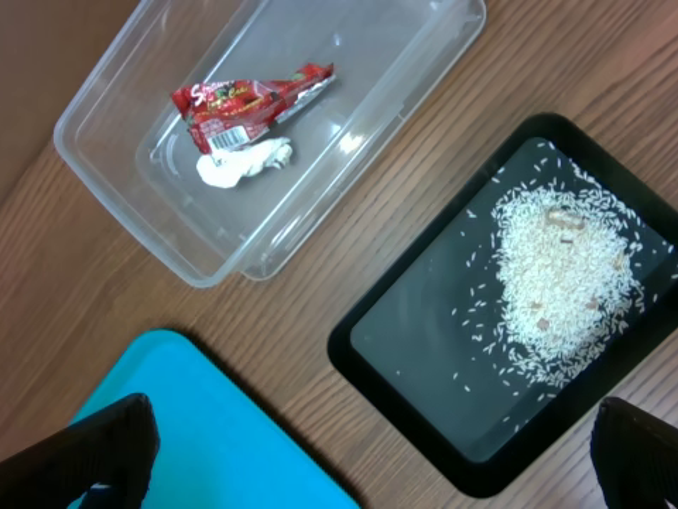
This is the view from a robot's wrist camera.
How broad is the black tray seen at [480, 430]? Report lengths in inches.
Roughly 7.9 inches.
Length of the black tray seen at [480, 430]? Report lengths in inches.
Roughly 11.5 inches.
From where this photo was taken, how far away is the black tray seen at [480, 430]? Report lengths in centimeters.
Roughly 40.6 centimeters.
